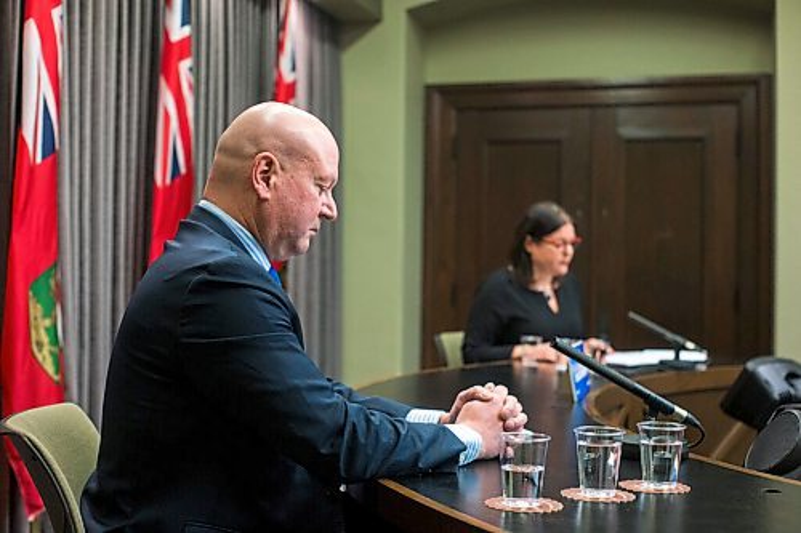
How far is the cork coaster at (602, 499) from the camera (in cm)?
186.9
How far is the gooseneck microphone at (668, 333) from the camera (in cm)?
462.9
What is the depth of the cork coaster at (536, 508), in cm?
179.8
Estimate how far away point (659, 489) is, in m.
1.93
